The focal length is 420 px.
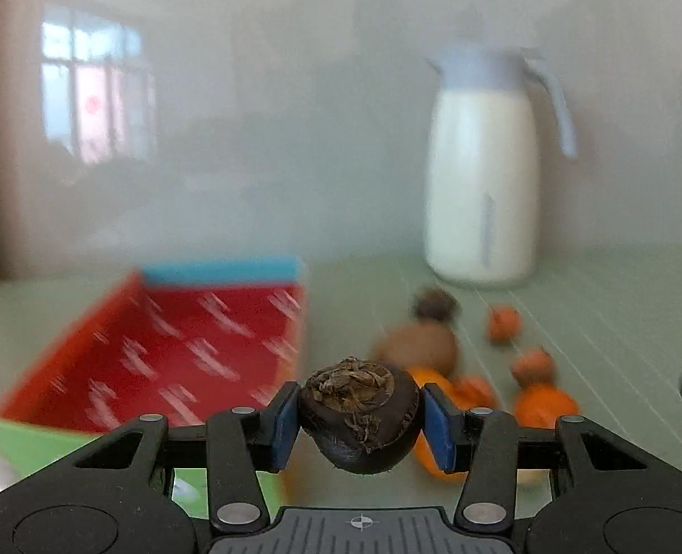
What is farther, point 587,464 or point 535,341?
point 535,341

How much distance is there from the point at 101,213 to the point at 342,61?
41.1cm

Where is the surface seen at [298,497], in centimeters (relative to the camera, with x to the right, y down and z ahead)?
(-2.3, 11.5, 19.7)

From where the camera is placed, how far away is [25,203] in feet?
1.80

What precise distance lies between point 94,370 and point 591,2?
74.6 centimetres

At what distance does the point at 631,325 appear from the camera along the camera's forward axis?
0.34 meters

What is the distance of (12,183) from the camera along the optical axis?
0.54m

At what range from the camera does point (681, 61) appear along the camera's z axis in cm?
44.6

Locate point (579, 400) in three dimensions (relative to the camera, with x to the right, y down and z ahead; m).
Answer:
(0.167, 0.086, 0.251)

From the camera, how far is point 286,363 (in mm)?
220

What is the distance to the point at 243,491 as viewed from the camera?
0.07 m

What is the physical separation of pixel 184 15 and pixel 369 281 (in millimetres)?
441

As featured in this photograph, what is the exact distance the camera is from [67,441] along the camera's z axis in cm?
15.5

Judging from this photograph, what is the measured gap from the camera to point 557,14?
446 mm

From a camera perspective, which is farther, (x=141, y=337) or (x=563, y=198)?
(x=563, y=198)

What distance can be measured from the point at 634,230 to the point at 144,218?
0.75 m

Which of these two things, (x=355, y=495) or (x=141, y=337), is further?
(x=141, y=337)

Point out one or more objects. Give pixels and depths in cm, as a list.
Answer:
- box [166, 347]: 34.7 cm
- dark fruit [361, 416]: 11.4 cm
